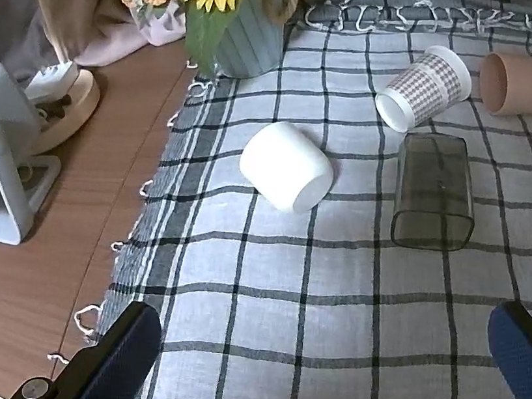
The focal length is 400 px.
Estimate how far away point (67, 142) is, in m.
0.496
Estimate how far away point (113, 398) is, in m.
0.075
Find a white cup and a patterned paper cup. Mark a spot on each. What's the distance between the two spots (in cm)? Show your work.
White cup: pixel (280, 162), depth ≈ 34.0 cm
Patterned paper cup: pixel (435, 82), depth ≈ 39.9 cm
Difference in the image plane ≈ 17.8 cm
Depth difference = 39.9 - 34.0 = 5.9 cm
Distance = √(difference in the image plane² + depth difference²) = √(17.8² + 5.9²) = 18.8 cm
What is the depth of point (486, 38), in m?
0.537
